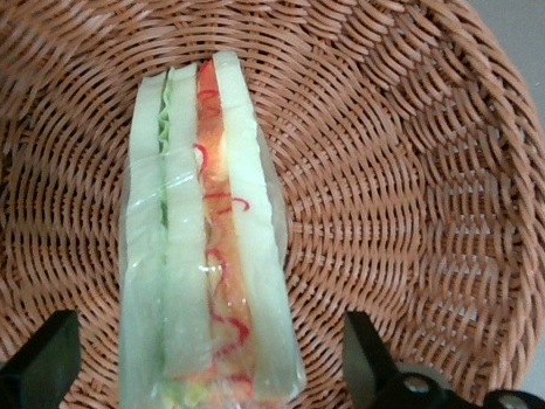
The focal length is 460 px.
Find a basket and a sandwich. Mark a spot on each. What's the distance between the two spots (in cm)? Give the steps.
Basket: at (409, 120), depth ≈ 22.6 cm
Sandwich: at (204, 236), depth ≈ 14.3 cm
Offset across the image ≈ 10.5 cm
Depth offset = 22.6 - 14.3 = 8.3 cm
Distance = sqrt(offset across the image^2 + depth offset^2) = sqrt(10.5^2 + 8.3^2) = 13.4 cm
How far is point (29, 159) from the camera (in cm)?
22.4
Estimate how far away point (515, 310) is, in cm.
19.4
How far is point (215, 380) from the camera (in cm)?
11.8
